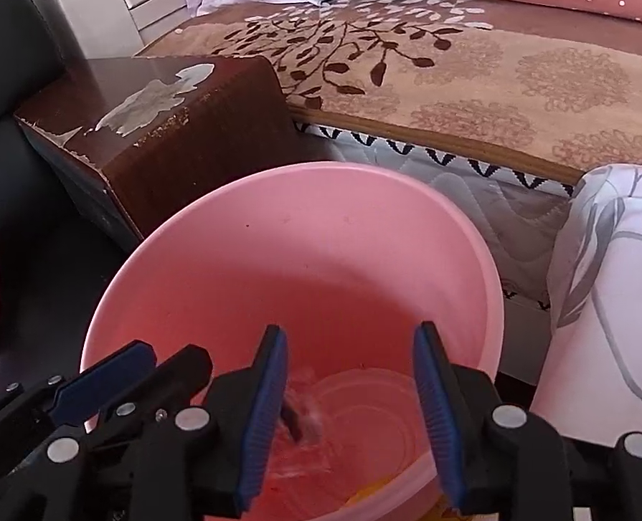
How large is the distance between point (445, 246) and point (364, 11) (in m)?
0.422

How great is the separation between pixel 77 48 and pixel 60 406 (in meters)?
0.778

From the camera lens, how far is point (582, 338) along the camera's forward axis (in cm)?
18.3

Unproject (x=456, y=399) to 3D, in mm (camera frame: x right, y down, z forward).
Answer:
(28, 29, 86)

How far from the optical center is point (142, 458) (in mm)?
69

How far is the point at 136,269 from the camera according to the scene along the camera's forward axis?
0.262 m

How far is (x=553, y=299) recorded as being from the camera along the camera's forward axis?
12.00 inches

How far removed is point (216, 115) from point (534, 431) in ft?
1.079

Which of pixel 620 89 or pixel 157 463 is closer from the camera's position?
pixel 157 463

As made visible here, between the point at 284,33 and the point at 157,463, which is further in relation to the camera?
the point at 284,33

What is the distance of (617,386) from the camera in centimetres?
16.1

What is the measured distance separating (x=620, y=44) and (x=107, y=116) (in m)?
0.501

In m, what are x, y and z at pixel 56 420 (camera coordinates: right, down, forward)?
(-0.105, 0.065, 0.145)

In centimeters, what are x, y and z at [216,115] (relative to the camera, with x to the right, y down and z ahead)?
(-8.6, -11.6, 33.7)

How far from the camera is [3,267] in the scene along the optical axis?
57.9 centimetres

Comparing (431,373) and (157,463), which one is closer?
(157,463)

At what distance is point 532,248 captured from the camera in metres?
0.360

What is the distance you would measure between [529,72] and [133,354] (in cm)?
36.3

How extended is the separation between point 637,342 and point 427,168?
246 millimetres

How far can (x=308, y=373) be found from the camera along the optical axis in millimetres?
400

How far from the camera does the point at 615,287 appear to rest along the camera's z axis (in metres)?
0.192

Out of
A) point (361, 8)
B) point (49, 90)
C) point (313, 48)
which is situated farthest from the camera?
point (49, 90)

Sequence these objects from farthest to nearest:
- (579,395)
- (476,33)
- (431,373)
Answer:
(476,33), (579,395), (431,373)
